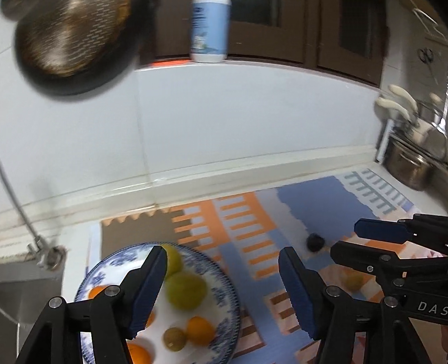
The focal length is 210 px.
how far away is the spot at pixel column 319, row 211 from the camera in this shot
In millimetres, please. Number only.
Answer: 382
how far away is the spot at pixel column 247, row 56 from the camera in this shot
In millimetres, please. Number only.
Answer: 378
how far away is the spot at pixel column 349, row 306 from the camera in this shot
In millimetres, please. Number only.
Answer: 58
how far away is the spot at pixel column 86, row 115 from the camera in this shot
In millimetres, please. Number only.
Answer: 267
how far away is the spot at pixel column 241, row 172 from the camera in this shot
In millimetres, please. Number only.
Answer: 425
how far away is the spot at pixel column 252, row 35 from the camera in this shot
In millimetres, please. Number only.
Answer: 353
